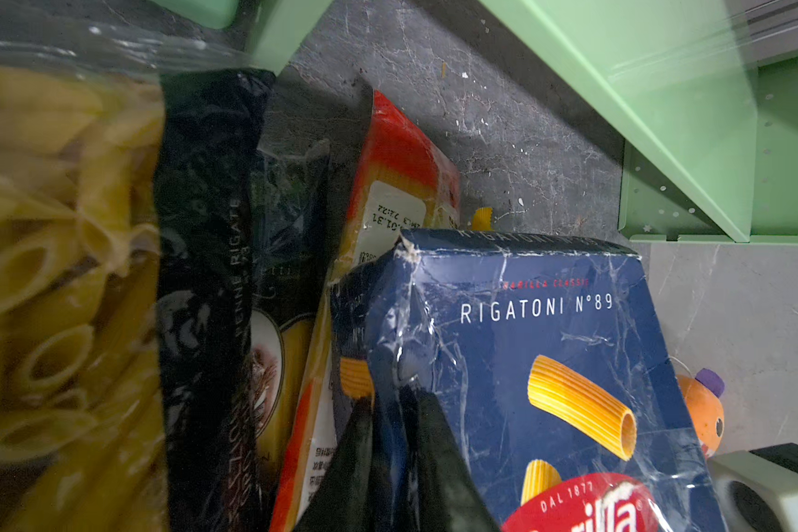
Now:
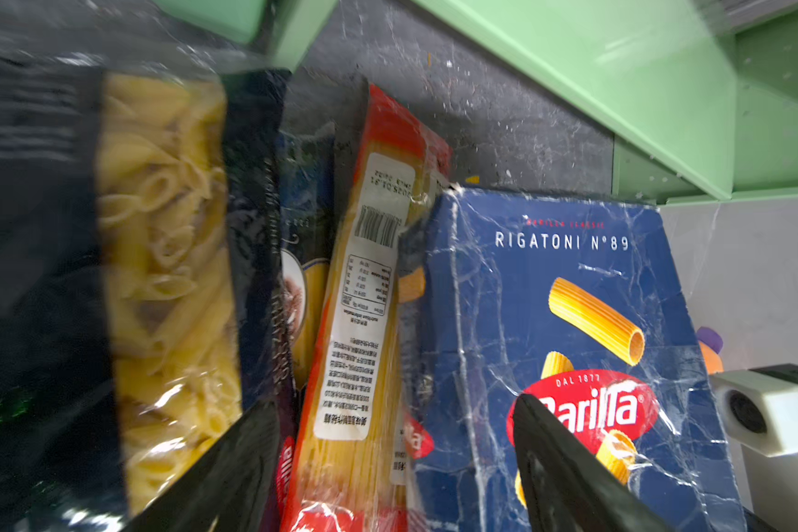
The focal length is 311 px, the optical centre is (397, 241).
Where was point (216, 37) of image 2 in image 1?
[179, 19]
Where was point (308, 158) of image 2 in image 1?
[295, 183]
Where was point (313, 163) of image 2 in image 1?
[301, 191]
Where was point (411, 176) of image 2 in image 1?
[421, 212]
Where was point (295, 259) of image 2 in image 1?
[271, 319]
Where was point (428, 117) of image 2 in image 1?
[439, 136]
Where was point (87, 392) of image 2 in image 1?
out of view
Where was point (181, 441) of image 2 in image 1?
out of view
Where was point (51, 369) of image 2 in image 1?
out of view
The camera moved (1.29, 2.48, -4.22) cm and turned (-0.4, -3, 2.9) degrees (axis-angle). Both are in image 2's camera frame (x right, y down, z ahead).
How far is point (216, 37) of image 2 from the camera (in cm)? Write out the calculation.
In image 1: (179, 19)
Lens distortion: small, but non-square pixels can throw off triangulation
Depth by eye ≈ 19.1 cm
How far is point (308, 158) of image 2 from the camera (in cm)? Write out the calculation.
In image 1: (295, 183)
Lens distortion: small
Corrected for the turn = (295, 183) rotated by (0.4, 3, -2.9) degrees = (310, 186)
Shift in y = 186 − 158 = 28 px
Pixels from centre = 186 − 241 = -55 px
Depth = (focal length × move down − pixels from centre × move ahead) / shift = (311 × 2.48 − (-55) × (-4.22)) / 28 = (771.28 − 232.1) / 28 = 539.18 / 28 = 19.3 cm
